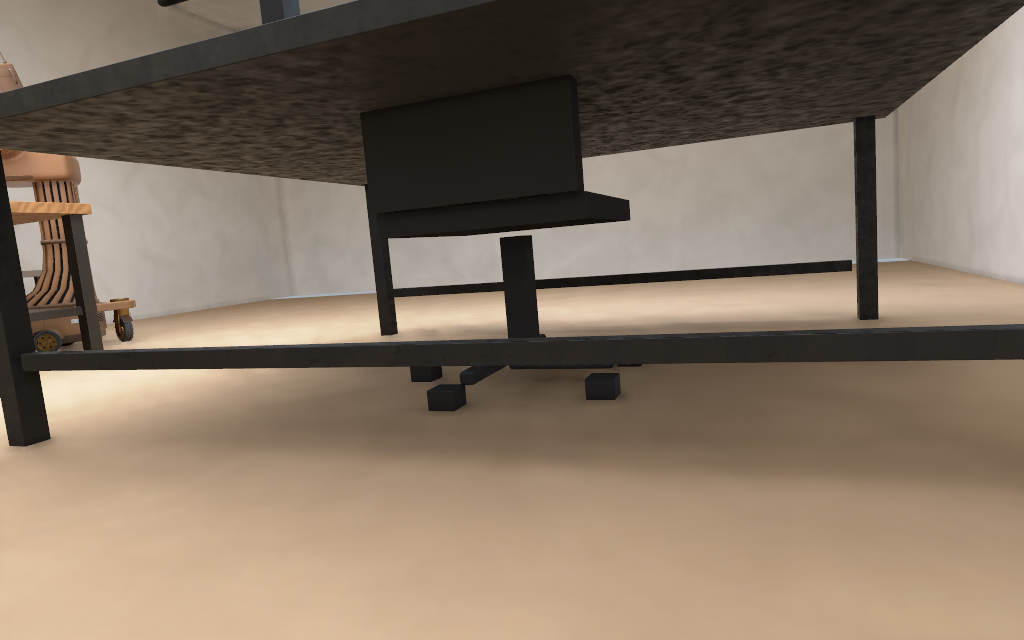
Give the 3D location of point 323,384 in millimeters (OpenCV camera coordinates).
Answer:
(-583, 199, 1942)

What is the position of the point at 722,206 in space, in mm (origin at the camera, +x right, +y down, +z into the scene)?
(1937, -1045, 5784)

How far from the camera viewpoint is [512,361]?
1028mm

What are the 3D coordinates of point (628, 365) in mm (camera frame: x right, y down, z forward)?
(337, 132, 1818)

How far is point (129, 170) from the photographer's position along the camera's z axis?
5.696 m

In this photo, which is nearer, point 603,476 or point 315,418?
point 603,476

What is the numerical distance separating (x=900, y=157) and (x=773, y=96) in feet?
14.148

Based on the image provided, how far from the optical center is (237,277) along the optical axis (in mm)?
6842

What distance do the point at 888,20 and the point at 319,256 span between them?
22.829ft

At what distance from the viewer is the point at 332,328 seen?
11.633 ft

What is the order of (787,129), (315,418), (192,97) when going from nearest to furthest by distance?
(192,97) < (315,418) < (787,129)

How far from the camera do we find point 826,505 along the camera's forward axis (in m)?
0.830

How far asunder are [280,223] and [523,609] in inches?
296.40

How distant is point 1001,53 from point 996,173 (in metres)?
0.573

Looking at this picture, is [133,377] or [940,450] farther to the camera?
[133,377]

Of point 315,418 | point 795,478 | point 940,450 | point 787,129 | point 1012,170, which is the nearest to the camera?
point 795,478

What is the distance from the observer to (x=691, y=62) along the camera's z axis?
4.281 ft

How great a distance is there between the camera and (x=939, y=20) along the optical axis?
3.808 feet

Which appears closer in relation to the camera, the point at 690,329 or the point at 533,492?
the point at 533,492

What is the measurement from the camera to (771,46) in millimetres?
1237

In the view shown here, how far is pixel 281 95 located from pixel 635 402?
1002 millimetres

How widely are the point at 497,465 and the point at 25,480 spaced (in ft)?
3.084

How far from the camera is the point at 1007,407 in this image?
1.167 m
